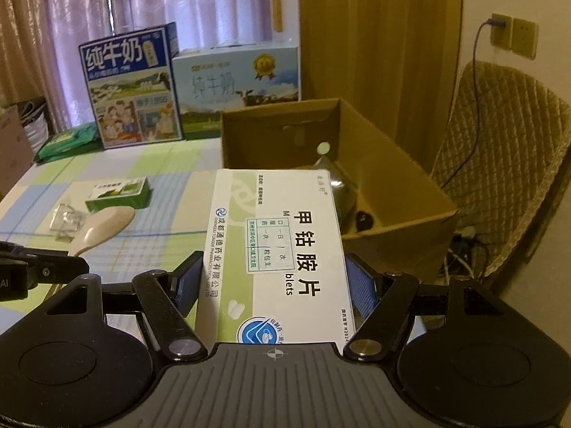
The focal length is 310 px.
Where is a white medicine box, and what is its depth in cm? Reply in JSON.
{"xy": [276, 250], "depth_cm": 13.9}
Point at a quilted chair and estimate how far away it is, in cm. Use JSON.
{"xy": [511, 155], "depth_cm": 55.4}
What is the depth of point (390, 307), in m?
0.07
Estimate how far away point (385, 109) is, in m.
0.86
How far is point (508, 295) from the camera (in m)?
0.63
